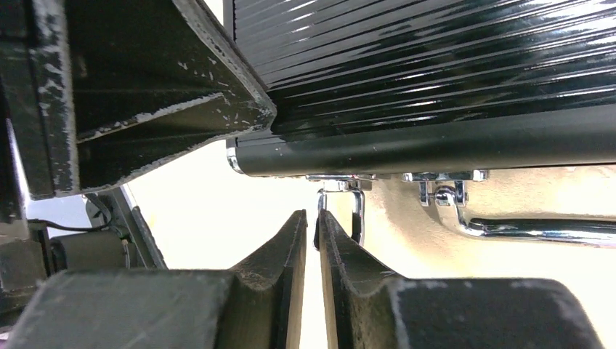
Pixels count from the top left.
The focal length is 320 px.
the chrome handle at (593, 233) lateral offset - 0.114 metres to the right
